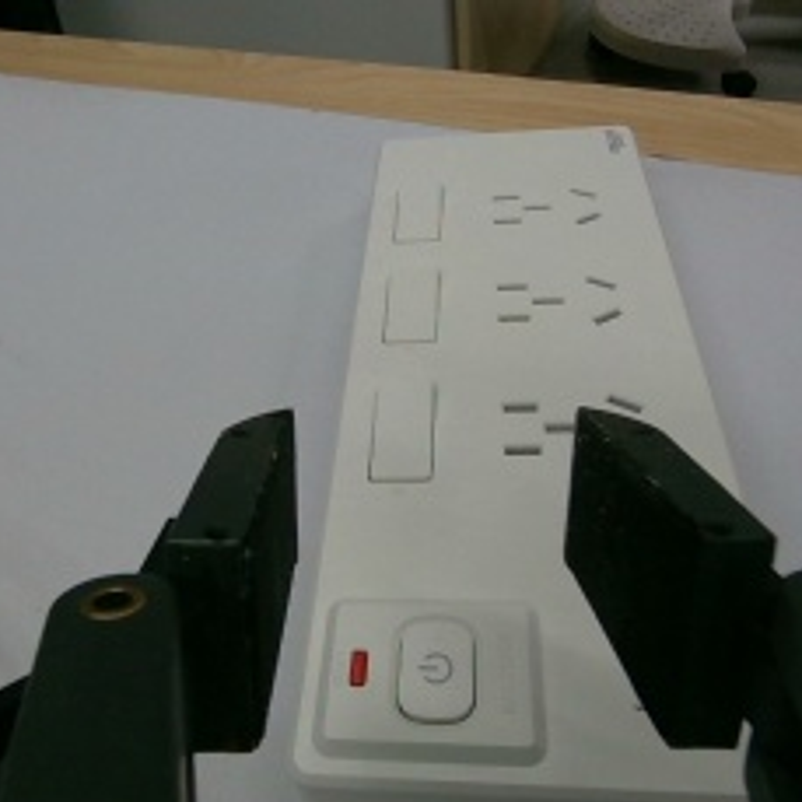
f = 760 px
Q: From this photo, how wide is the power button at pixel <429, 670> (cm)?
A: Approx. 1.3 cm
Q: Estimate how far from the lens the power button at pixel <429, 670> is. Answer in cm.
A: Approx. 13.3 cm
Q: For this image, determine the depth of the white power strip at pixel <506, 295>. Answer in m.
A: Approx. 0.201 m
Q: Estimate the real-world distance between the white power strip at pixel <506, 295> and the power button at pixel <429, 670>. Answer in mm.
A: Approx. 105 mm
